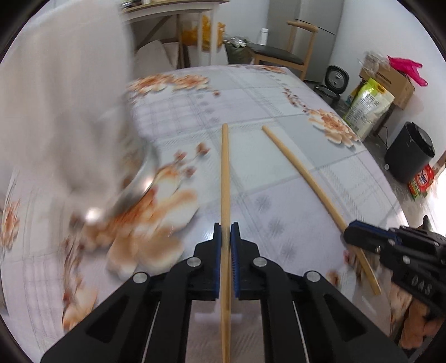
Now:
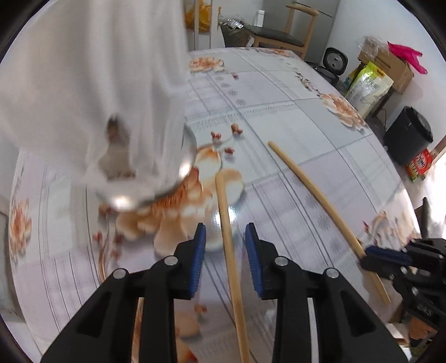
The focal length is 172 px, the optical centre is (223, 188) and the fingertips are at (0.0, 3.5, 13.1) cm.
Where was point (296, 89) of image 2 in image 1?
[281, 106]
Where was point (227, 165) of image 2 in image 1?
[185, 186]
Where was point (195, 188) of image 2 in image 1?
[150, 207]
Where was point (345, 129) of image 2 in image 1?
[332, 146]
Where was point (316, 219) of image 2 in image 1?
[280, 247]
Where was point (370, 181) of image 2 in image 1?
[356, 204]
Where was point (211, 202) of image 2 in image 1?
[161, 222]
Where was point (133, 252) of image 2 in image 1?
[91, 260]
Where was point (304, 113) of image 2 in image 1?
[284, 131]
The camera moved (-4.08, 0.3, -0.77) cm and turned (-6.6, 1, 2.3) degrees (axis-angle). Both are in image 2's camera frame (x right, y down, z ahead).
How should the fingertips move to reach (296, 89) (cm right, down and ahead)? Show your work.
In image 1: (281, 106)
Lens distortion: too large to triangulate
Depth by eye ~ 23.6 cm
Right of the camera ~ 12.4 cm
Down from the camera ~ -16.5 cm
From the fingertips = (right, down, depth) - fingertips = (12.4, -16.5, 23.6) - (0.0, 3.5, 13.1) = (12.4, -20.0, 10.5) cm
Between the fingers? no
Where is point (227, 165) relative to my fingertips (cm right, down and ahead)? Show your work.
In image 1: (185, 186)
Lens distortion: small
Without the rotation = (185, 186) rotated by (6.6, -1, -2.3) degrees = (181, 168)
Disparity in x = 181 - 227 = -46 px
Pixels from centre = 181 - 223 = -42 px
Depth = (focal length * move right - pixels from centre * move ahead) / disparity = (172 * (-4.08) - (-42) * (-0.77)) / (-46) = (-701.76 - 32.34) / (-46) = -734.1 / (-46) = 16.0 cm
Right of the camera = (x - centre x) * depth / focal length = (227 - 223) * 16.0 / 172 = 0.4 cm
Down from the camera = (y - centre y) * depth / focal length = (165 - 188) * 16.0 / 172 = -2.1 cm
From the fingertips = (right, down, depth) - fingertips = (0.4, -2.1, 16.0) - (0.0, 3.5, 13.1) = (0.4, -5.6, 2.9) cm
Between the fingers? no
